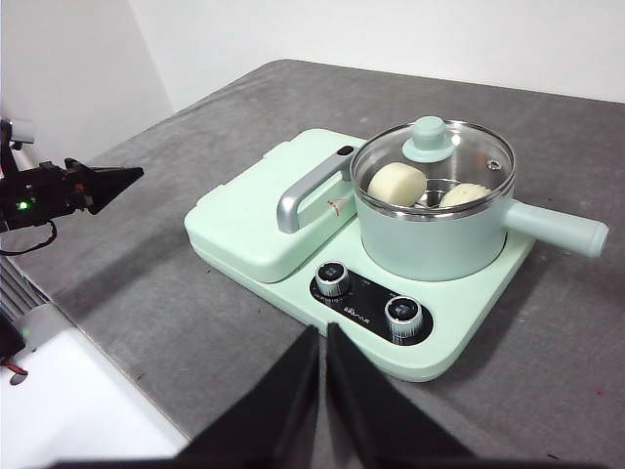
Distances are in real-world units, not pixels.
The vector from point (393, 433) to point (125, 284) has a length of 59.1 cm.
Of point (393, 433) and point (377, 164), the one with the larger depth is point (377, 164).
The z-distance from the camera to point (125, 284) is 59.4 cm.
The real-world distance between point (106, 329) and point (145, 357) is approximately 8.0 cm.
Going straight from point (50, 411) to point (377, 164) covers 43.3 cm.
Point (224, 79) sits 136.5 cm from the camera.
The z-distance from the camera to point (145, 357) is 49.6 cm.
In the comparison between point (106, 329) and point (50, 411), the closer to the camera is point (50, 411).
